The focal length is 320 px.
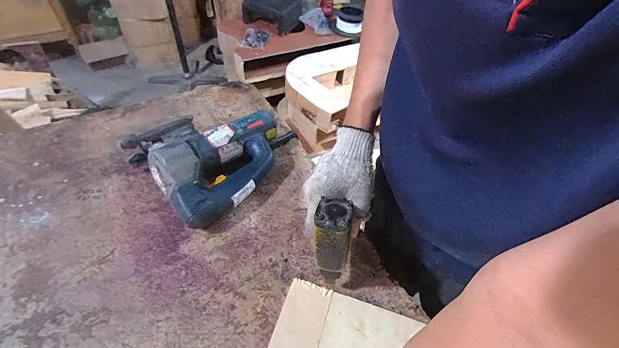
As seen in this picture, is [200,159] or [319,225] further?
[200,159]

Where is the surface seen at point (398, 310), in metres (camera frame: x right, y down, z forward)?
(0.128, 0.197, 0.463)

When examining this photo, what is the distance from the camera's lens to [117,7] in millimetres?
1668

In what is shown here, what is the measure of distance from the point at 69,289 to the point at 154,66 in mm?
1912

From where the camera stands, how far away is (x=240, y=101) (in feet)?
2.447

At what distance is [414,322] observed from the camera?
45.1 centimetres

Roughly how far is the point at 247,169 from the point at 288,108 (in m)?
1.129

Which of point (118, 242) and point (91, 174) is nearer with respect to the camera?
point (118, 242)

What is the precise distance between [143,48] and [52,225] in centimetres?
182.9

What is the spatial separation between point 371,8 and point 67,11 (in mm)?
2262

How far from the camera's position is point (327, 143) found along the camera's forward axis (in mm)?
1588

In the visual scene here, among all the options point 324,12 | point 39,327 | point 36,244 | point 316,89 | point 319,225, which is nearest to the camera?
point 319,225

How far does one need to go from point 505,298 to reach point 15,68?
1928 mm

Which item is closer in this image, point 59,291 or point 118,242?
point 59,291

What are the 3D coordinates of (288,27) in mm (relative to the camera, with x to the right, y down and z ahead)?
(-114, -782, 1719)

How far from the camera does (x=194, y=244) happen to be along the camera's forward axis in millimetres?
504

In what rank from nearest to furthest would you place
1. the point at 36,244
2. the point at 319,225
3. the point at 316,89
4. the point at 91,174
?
the point at 319,225 < the point at 36,244 < the point at 91,174 < the point at 316,89

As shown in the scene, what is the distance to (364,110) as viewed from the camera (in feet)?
1.376

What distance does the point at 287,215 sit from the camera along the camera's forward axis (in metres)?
0.553

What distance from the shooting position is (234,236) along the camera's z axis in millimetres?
520

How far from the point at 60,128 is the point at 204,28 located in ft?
5.834

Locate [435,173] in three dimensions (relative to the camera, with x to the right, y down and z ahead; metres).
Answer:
(0.134, 0.000, 0.341)

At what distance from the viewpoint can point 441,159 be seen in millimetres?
332
